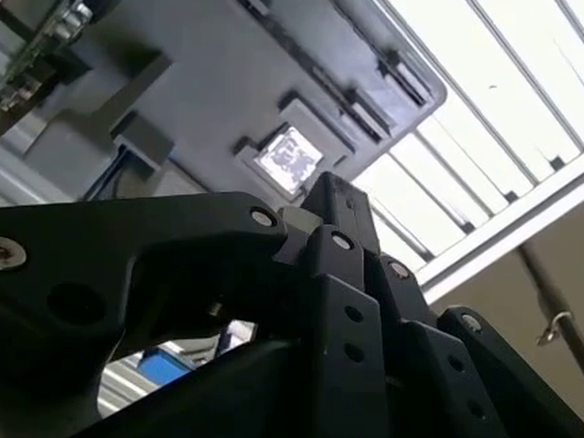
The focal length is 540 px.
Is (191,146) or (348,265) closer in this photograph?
(348,265)

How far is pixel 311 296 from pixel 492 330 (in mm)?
43

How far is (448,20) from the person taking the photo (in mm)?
331

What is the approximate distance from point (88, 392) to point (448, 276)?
0.389 m

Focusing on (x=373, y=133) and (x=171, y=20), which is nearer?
(x=171, y=20)

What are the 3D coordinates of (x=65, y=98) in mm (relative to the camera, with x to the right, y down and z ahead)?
(-151, -81, 364)

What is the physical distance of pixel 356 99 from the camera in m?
0.351

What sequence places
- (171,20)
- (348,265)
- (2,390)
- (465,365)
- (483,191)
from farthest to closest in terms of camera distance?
1. (483,191)
2. (171,20)
3. (348,265)
4. (465,365)
5. (2,390)

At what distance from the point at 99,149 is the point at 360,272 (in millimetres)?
160

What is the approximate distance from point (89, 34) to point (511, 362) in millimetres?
326

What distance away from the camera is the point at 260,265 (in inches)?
4.37

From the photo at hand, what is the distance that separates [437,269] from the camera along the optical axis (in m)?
0.430

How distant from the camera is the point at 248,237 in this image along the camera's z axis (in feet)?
0.348

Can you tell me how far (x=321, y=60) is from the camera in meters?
0.340

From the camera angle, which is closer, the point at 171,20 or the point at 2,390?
the point at 2,390

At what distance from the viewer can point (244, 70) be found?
13.65 inches

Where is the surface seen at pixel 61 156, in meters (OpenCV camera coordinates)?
(-0.098, -0.027, 0.233)

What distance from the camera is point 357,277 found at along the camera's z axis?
11.0cm

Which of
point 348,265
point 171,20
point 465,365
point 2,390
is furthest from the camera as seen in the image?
point 171,20

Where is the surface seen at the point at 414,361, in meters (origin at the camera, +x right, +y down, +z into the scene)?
(0.021, 0.025, 0.092)

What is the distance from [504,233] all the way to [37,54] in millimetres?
340

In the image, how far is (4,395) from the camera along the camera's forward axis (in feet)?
0.231

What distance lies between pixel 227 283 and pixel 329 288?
0.078 ft
